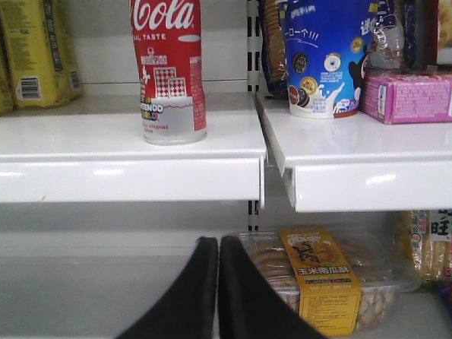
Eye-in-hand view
Seen from the wrist camera, the blue cup sits off the gripper axis vertically, at 4 centimetres up.
The forward distance from the fingertips along the gripper's axis to the pink box is 21 centimetres.
To be in line with the pink box, the fingertips should slide 16 centimetres right.
To bring the fingertips to the coke, the gripper must move 3 centimetres left, 4 centimetres up and 18 centimetres forward.
Seen from the wrist camera, the blue cup is offset from the fingertips by 10 centimetres right.
The forward offset of the blue cup from the gripper's fingertips along the gripper's axis is 25 centimetres.
